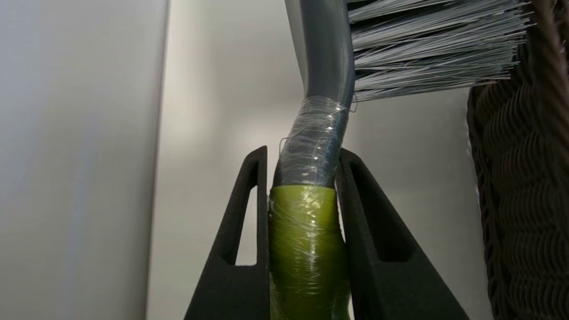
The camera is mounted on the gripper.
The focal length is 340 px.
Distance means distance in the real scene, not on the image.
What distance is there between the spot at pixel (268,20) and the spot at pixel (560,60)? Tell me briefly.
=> Looks like 20.4 centimeters.
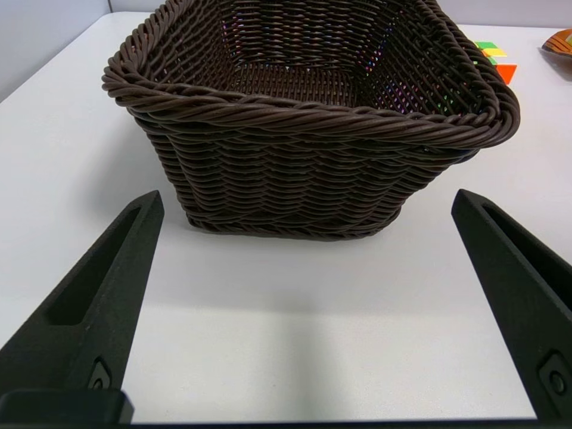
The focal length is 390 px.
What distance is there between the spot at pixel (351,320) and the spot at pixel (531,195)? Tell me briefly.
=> Looks like 18.9 centimeters.
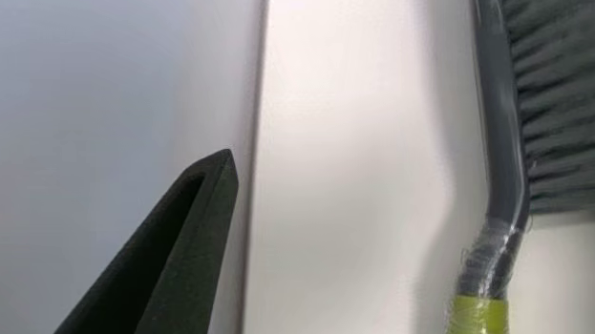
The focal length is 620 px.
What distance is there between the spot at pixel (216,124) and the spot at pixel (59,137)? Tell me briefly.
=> Looks like 8.4 centimeters.
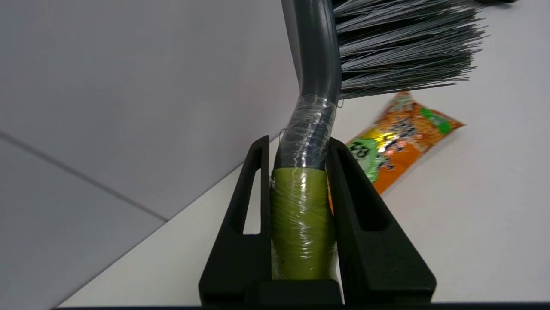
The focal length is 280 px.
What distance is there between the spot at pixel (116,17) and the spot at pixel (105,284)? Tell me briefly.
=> Looks like 42.0 centimeters.
